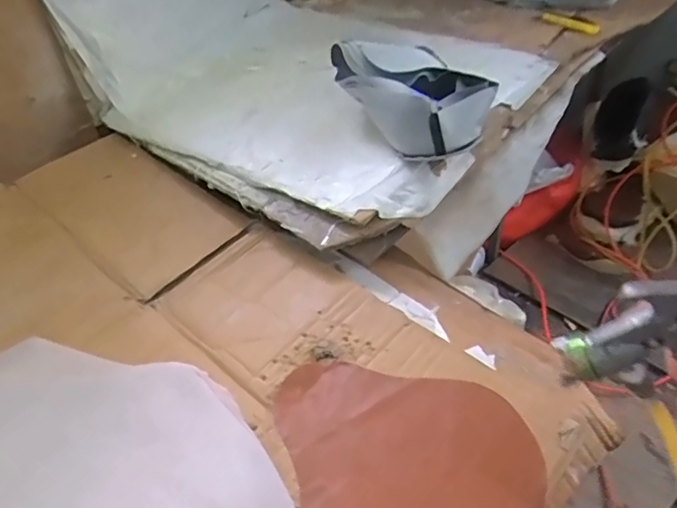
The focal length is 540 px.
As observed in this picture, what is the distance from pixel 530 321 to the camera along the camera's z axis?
1.508 meters

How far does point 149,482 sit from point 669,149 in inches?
64.27

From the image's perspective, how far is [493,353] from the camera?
742mm

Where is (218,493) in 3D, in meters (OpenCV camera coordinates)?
(-0.129, 0.257, 0.582)

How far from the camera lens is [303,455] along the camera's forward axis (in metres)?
0.648

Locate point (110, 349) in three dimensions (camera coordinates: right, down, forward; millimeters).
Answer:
(-336, 141, 797)

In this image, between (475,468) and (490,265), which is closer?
(475,468)

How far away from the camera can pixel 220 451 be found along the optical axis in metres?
0.613

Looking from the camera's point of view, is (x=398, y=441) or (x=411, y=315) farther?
(x=411, y=315)

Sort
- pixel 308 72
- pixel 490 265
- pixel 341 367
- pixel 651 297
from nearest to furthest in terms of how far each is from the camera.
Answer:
pixel 651 297
pixel 341 367
pixel 308 72
pixel 490 265

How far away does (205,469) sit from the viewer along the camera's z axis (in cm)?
59.7

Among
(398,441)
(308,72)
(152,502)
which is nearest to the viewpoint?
(152,502)

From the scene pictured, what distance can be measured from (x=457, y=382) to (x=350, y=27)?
915 mm

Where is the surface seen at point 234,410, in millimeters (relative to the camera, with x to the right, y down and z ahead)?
(-133, 200, 693)

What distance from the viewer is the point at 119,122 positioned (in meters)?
1.128

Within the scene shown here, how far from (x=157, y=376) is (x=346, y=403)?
24.3 cm

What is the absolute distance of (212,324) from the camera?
81.0cm

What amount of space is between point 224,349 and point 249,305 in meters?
0.079

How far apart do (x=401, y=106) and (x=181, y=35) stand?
62.7cm

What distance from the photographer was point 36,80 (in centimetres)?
108.7

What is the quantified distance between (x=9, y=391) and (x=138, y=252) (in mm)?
294

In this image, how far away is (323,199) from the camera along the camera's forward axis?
2.857ft

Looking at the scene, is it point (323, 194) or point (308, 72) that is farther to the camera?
point (308, 72)
